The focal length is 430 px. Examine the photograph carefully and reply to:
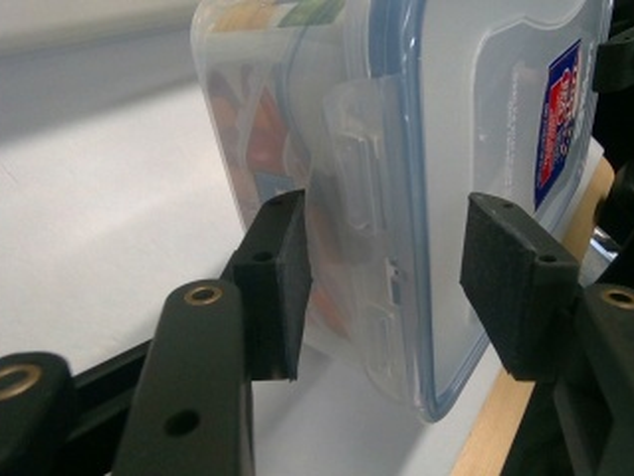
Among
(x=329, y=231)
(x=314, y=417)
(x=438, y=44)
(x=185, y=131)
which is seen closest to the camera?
(x=438, y=44)

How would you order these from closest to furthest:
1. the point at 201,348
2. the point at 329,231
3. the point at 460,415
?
the point at 201,348
the point at 329,231
the point at 460,415

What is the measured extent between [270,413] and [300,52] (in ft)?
0.42

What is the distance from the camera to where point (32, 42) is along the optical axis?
8.18 inches

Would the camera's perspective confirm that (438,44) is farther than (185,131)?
No

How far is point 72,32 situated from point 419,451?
25.2 cm

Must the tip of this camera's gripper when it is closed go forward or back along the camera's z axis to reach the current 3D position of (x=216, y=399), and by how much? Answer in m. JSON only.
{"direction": "back", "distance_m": 0.055}

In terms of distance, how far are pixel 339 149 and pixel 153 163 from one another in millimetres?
135

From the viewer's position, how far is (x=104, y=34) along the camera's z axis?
0.761 feet

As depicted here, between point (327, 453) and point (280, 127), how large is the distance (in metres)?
0.12

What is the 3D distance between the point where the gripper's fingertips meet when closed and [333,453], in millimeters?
101

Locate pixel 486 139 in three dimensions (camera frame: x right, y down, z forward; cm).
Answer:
(5.5, -3.2, 13.5)

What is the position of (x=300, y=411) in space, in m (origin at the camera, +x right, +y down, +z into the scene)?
(-0.006, 0.069, 0.171)

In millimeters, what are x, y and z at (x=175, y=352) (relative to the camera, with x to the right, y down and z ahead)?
(-20, 16, 64)

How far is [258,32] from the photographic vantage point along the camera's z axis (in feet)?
0.35

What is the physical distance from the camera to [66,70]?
0.718ft

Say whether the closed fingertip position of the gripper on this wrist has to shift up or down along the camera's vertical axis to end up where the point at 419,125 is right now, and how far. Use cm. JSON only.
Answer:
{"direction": "up", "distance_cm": 2.6}

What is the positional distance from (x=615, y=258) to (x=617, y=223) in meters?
0.04

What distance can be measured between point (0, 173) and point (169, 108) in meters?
0.08

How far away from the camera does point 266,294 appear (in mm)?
81

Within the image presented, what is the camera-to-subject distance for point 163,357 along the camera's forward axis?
0.207 ft

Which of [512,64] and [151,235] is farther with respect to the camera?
[151,235]

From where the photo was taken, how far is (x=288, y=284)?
0.281 feet

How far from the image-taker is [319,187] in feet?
0.38

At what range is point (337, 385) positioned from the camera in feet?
0.60

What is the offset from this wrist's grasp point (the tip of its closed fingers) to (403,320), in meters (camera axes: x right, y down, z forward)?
(0.002, 0.020, 0.004)
